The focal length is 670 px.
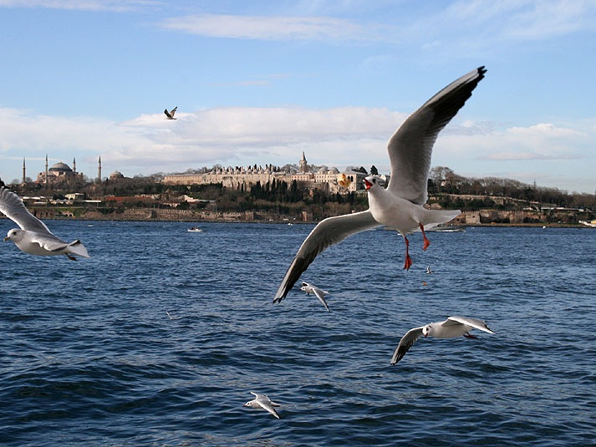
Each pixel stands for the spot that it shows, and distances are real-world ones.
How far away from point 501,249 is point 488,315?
45.8 meters

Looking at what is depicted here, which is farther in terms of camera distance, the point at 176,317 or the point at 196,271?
the point at 196,271

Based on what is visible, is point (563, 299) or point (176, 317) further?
point (563, 299)

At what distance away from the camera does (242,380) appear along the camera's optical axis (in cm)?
1189

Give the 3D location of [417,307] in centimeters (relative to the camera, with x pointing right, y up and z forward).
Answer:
(371, -262, 2067)

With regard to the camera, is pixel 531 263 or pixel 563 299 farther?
pixel 531 263

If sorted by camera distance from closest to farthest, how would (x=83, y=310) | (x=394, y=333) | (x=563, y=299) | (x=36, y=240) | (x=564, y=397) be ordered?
1. (x=36, y=240)
2. (x=564, y=397)
3. (x=394, y=333)
4. (x=83, y=310)
5. (x=563, y=299)

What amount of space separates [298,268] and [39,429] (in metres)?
4.98

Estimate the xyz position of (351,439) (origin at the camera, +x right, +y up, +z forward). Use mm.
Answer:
(742, -3004, 9245)

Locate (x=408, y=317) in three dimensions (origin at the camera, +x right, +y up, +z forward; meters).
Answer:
(3.10, -2.63, 18.73)

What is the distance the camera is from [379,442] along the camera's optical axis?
362 inches

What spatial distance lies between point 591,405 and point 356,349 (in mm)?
4996

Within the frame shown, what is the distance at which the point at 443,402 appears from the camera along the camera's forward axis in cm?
1085

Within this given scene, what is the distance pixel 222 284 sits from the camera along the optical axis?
27127 millimetres

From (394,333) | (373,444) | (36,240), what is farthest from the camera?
(394,333)

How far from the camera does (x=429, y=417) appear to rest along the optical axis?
1017cm

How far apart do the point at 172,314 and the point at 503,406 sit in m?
10.8

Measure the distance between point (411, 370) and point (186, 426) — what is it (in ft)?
16.3

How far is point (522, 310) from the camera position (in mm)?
20843

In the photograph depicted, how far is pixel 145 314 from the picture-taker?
18.8 m

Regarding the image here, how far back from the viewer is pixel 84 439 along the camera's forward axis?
30.0ft

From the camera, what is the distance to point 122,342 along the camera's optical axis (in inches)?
586

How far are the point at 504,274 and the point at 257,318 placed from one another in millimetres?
20505
